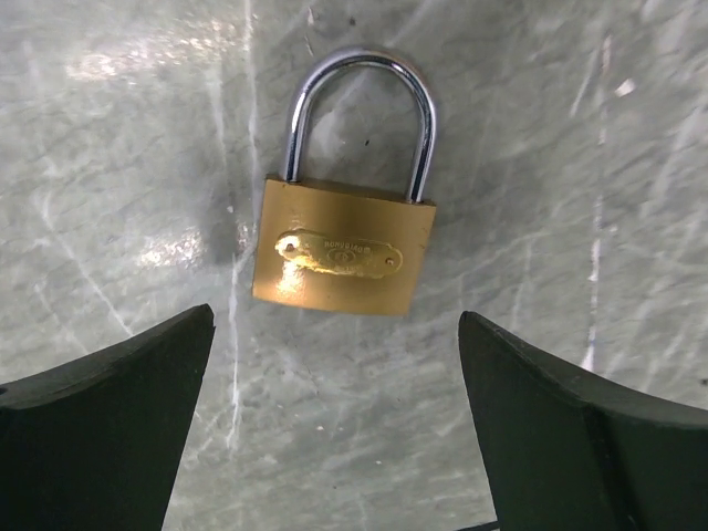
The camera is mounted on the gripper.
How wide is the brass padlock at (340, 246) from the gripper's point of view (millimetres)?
54
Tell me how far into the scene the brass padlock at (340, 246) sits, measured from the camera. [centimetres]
16.7
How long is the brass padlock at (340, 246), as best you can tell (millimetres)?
100
